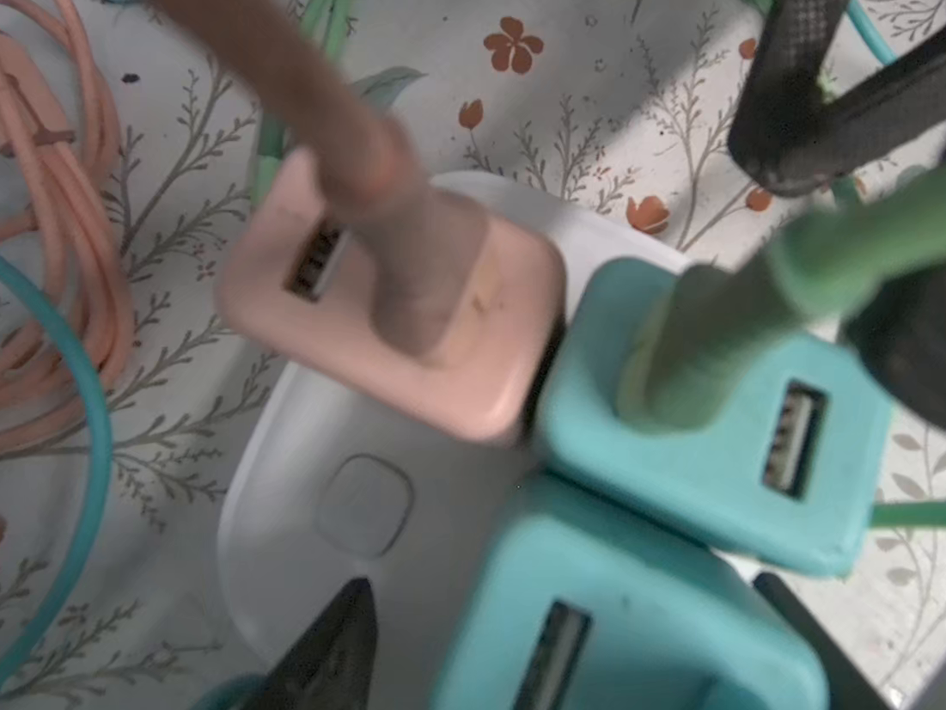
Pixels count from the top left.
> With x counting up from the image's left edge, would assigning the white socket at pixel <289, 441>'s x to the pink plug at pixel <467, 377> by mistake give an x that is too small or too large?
too small
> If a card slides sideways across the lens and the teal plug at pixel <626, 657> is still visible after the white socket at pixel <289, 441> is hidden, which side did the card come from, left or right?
left
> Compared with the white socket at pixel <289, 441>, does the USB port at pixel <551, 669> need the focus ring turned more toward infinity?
no
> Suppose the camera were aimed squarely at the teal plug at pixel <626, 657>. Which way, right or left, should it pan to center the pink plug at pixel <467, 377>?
left
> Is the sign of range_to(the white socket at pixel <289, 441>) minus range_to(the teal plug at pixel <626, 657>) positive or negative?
positive
